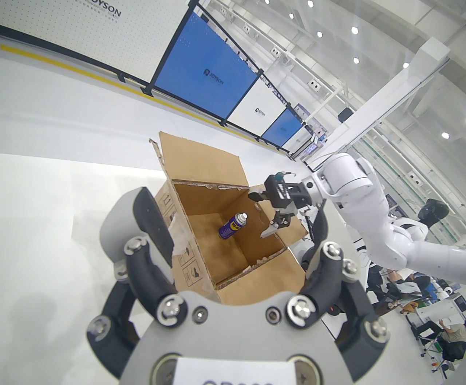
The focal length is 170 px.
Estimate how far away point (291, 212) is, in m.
0.415
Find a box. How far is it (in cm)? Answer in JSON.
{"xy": [211, 195], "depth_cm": 50.3}
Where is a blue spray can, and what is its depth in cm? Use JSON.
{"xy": [237, 222], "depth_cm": 53.0}
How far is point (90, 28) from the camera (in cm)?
142.0
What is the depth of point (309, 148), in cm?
630.8
